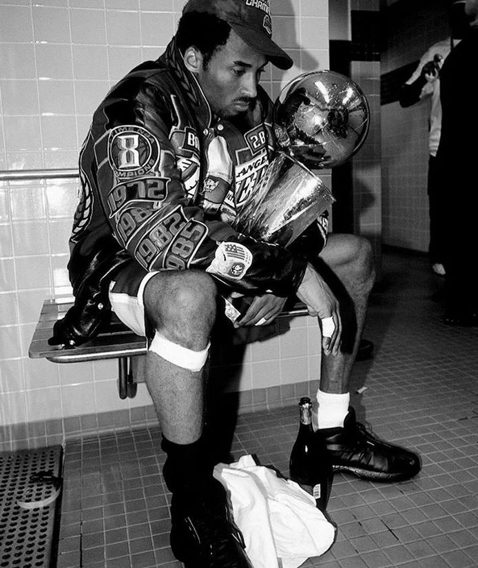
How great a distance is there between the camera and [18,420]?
200cm

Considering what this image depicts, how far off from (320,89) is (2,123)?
3.45 ft

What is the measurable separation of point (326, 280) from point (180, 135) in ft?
2.05

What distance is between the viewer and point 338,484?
5.37 ft

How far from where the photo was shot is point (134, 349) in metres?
1.44

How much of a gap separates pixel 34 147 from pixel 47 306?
1.78 ft

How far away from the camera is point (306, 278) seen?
4.64 ft

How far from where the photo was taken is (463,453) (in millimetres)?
1785

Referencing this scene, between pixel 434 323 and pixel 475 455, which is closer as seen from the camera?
pixel 475 455

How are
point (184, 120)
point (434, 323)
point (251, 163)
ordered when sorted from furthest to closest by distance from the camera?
point (434, 323)
point (251, 163)
point (184, 120)

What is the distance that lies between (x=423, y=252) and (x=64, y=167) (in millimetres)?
5083

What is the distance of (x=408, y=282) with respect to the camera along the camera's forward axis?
4.70m

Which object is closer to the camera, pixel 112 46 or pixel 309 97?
pixel 309 97

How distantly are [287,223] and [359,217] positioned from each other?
3.25 meters

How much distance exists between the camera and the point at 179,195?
1.29 metres

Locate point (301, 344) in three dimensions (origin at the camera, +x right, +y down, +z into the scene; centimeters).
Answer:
(26, 25, 230)

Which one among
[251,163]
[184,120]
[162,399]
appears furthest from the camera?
[251,163]

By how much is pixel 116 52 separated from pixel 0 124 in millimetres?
465

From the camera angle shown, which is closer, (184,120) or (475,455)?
(184,120)

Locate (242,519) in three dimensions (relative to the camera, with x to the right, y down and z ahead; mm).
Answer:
(8, 573, 1355)

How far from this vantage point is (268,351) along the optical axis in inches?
89.3

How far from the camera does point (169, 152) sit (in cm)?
133

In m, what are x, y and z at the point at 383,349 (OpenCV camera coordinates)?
(0.76, 0.34, 2.90)
